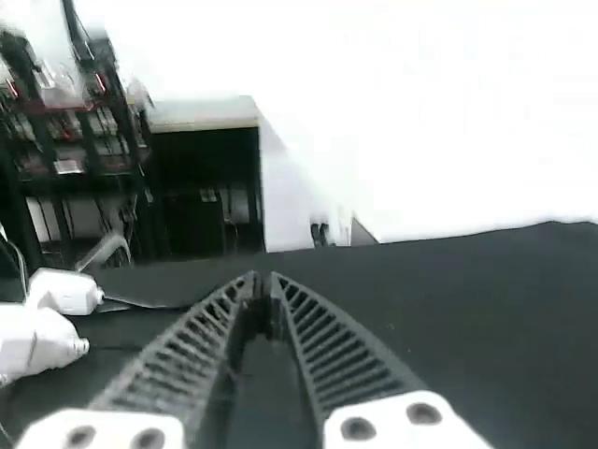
The distance from the camera to pixel column 595, row 369 is 307 mm.
The z-distance from the camera to pixel column 92, row 344 is 329 mm.
The camera sees pixel column 361, row 183 at a depth of 1238 mm.
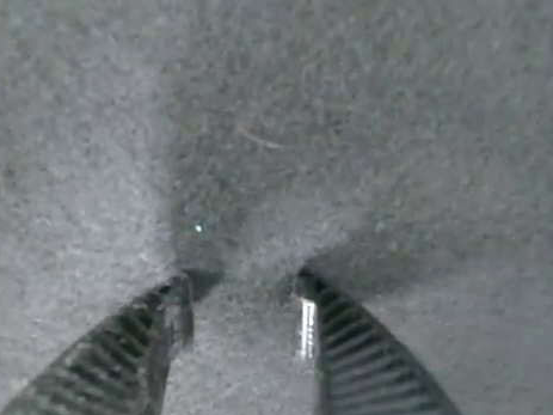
The distance from the camera to pixel column 516, row 321 is 141 mm.
The z-distance from the camera to pixel column 116, row 323 is 105 mm.
The camera sees pixel column 306, row 317 at a depth of 119 mm.
